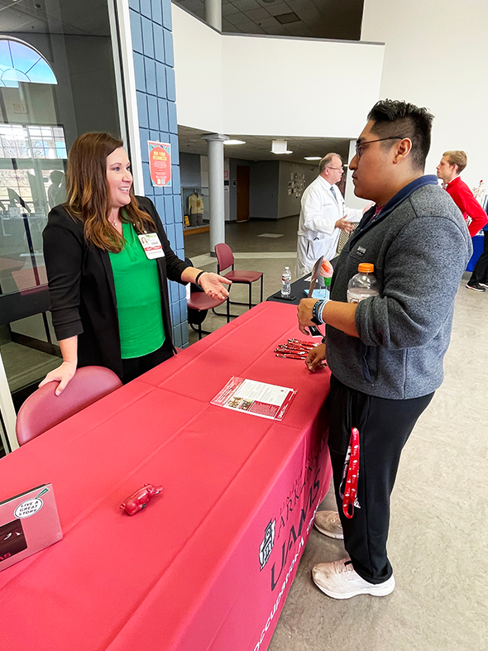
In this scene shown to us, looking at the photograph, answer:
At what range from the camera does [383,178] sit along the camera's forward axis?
3.03 feet

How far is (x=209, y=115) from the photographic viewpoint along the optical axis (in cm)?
641

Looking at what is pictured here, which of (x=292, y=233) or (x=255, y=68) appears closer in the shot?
(x=255, y=68)

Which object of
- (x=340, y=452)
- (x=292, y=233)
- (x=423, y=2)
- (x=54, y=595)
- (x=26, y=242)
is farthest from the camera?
(x=292, y=233)

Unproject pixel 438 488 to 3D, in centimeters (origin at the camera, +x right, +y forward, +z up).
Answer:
(101, 190, -85)

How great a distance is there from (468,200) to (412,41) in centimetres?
394

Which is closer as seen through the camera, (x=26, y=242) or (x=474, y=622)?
(x=474, y=622)

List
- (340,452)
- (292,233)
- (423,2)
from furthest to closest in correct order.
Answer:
1. (292,233)
2. (423,2)
3. (340,452)

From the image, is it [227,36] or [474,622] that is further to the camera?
[227,36]

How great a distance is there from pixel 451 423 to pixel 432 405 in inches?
8.3

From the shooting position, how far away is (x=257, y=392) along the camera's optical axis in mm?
1300

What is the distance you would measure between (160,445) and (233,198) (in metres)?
13.9

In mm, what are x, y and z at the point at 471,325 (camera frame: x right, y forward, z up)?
(2557, 4074, 1)

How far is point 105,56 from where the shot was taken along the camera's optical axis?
2.41 meters

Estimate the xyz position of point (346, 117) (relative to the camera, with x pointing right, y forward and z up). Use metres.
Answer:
(1.91, 6.71, 3.84)

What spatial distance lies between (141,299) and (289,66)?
6.70 metres

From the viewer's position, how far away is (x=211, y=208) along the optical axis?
750 cm

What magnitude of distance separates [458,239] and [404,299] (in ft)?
0.57

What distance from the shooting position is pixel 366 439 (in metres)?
1.05

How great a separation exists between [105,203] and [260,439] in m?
1.02

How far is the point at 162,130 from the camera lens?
2615 mm

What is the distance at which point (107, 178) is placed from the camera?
4.45 ft

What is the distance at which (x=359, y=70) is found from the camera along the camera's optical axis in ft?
21.0
